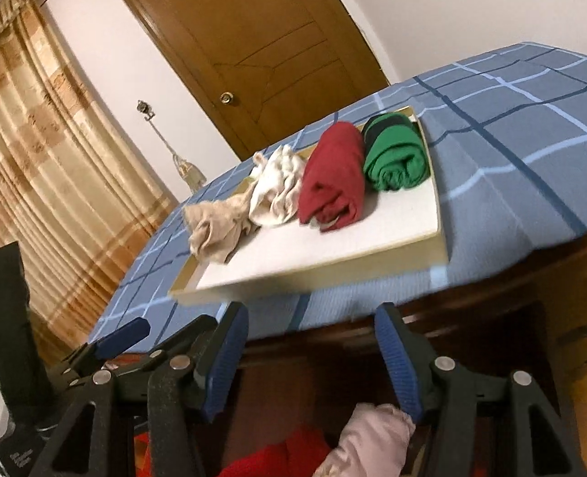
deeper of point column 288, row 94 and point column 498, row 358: Point column 288, row 94.
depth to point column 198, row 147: 1.314 metres.
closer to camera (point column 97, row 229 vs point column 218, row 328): Point column 218, row 328.
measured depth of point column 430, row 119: 0.311 metres.
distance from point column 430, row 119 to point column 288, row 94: 1.092 metres.
